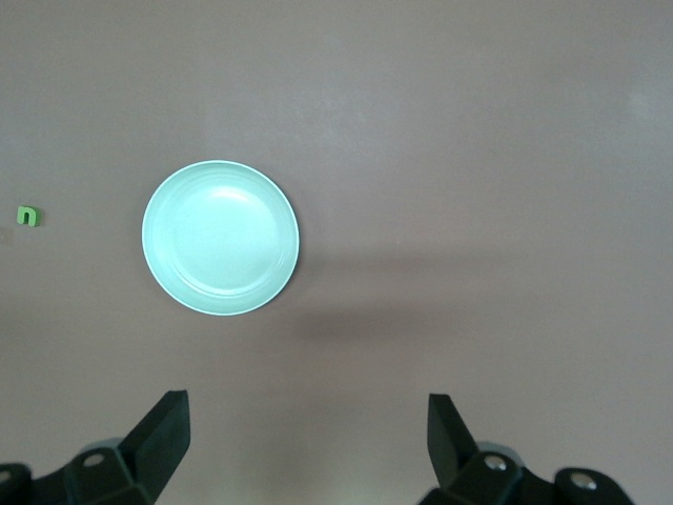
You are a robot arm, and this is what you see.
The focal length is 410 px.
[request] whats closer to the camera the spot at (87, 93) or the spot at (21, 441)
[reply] The nearer to the camera, of the spot at (87, 93) and the spot at (21, 441), is the spot at (87, 93).
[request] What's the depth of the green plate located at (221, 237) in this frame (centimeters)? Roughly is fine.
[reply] Seen from the camera, the green plate located at (221, 237) lies at a depth of 53 centimetres.
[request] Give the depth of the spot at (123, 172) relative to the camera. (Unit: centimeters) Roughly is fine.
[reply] The estimated depth of the spot at (123, 172) from the camera is 52 centimetres.
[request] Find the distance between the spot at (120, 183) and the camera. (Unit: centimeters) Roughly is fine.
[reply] The distance from the camera to the spot at (120, 183) is 52 centimetres.
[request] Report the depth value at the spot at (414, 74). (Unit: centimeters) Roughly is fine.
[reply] In camera coordinates, the spot at (414, 74) has a depth of 50 centimetres.
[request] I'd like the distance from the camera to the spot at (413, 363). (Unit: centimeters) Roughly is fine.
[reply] Measured from the camera, the spot at (413, 363) is 57 centimetres away.
